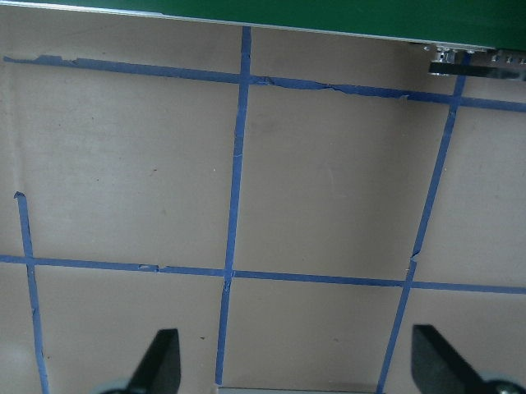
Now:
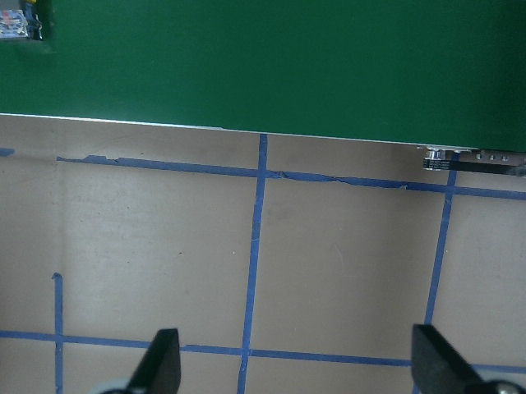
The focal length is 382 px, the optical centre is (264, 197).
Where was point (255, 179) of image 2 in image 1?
[237, 86]
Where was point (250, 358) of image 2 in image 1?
[233, 279]
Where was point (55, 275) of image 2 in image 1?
[17, 194]
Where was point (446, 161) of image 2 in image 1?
[456, 65]
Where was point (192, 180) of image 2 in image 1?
[164, 86]
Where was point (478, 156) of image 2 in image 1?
[494, 58]
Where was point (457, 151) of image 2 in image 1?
[470, 51]
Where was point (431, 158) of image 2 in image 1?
[440, 60]
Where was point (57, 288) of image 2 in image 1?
[22, 208]
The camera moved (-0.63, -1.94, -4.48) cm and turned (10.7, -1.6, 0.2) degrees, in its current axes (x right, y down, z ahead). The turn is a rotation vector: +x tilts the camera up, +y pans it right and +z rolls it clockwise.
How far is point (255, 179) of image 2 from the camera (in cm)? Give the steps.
In image 1: (237, 86)
Lens distortion: small
Without the rotation = (237, 86) rotated by (-10.7, 1.6, -0.2) degrees = (248, 160)
Parallax in y = 160 − 179 = -19 px
Pixels from centre = 160 − 197 = -37 px
Depth = (focal length × move down − pixels from centre × move ahead) / parallax = (382 × (-1.94) − (-37) × (-4.48)) / (-19) = (-741.08 − 165.76) / (-19) = -906.84 / (-19) = 47.7 cm
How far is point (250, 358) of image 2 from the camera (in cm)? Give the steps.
In image 1: (233, 279)
Lens distortion: small
Without the rotation = (233, 279) rotated by (-10.7, 1.6, -0.2) degrees = (243, 358)
Parallax in x = 243 − 250 = -7 px, too small to triangulate
Depth ≈ 51.3 cm
